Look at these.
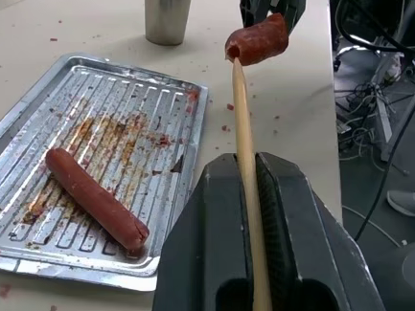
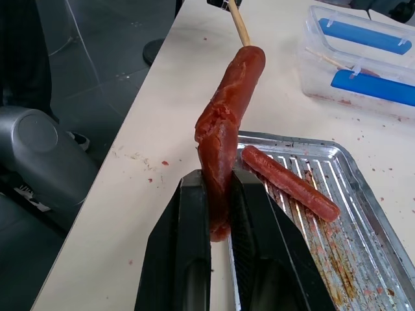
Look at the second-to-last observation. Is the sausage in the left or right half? Left.
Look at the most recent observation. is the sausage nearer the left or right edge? Right.
